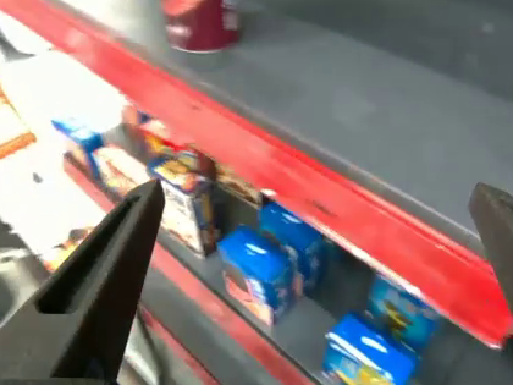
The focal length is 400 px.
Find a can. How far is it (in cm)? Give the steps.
Pixel: (199, 6)
Edges: (166, 19), (237, 19)
Size in pixels = 237 − 166 = 71 px
Real size ≈ 6.0 cm
Depth = focal length × real size ÷ size in pixels = 400 × 6.0 ÷ 71 = 33.8 cm
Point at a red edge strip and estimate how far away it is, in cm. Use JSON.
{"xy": [232, 323], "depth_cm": 63.6}
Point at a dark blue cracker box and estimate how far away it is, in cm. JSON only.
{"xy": [370, 363], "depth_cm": 44.3}
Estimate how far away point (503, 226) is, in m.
0.106
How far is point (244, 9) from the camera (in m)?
0.415
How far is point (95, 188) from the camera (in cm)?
80.7
